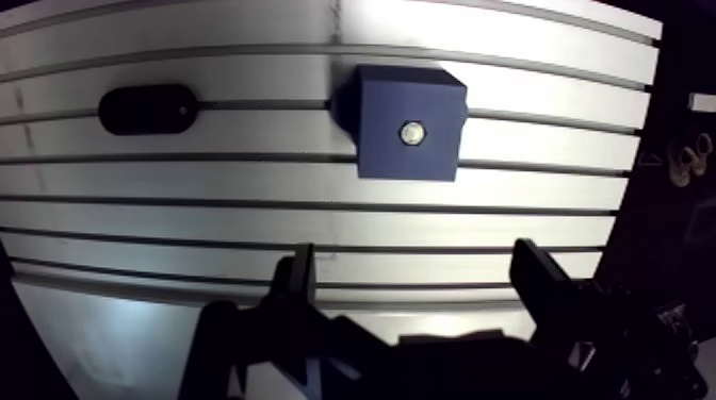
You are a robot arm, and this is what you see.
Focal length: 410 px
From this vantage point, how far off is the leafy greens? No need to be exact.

No leafy greens in view, so I can't say.

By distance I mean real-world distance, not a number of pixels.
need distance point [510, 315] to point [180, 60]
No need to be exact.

The distance from point [510, 315] to point [180, 60] is 18 inches.

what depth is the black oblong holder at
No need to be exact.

The black oblong holder is at a depth of 13 inches.

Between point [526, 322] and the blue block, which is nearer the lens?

Of the blue block and point [526, 322], the camera is closer to the blue block.

